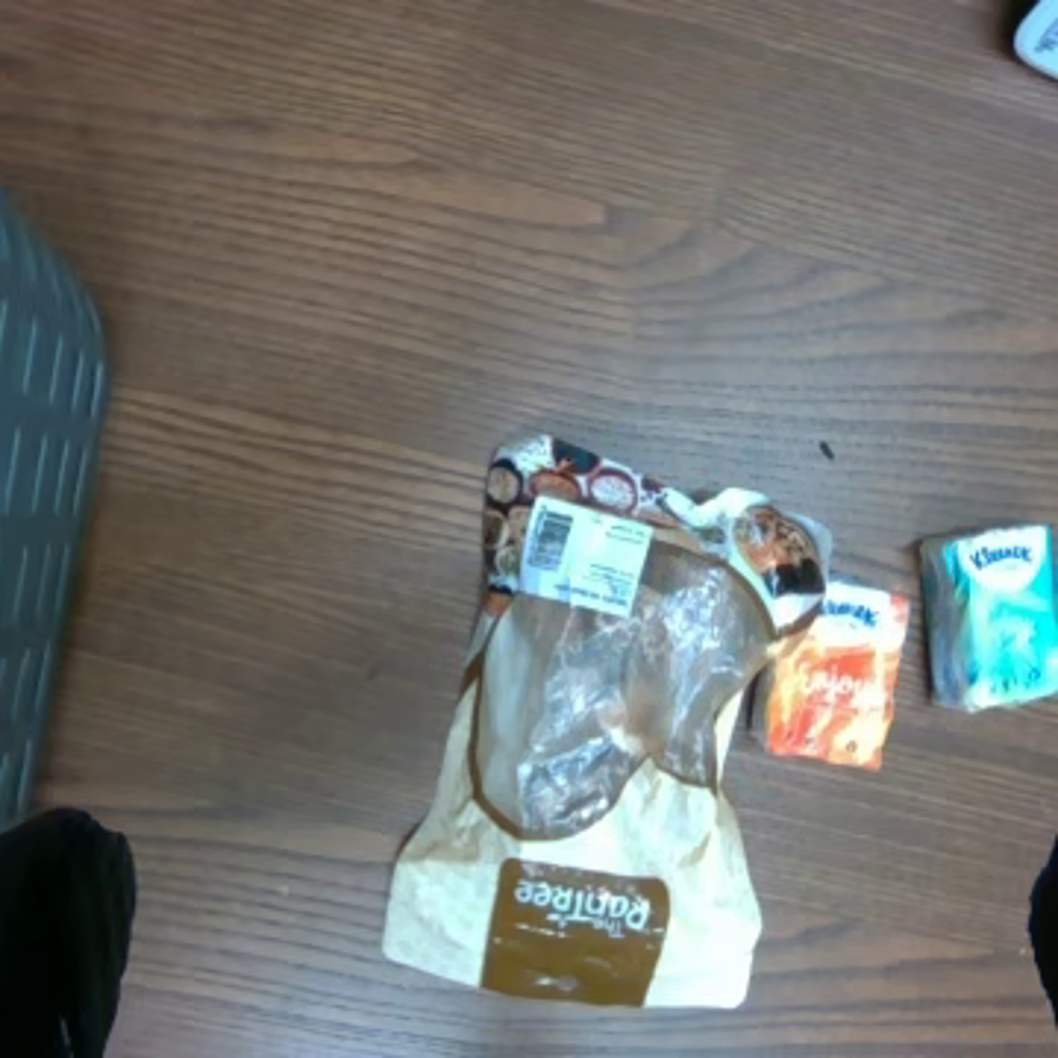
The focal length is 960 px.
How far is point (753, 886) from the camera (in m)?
0.413
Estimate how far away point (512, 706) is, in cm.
37.9
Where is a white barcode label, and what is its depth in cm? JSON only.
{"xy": [586, 545], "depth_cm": 37.9}
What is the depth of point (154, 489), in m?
0.391
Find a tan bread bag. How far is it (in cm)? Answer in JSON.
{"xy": [574, 891], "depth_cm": 37.4}
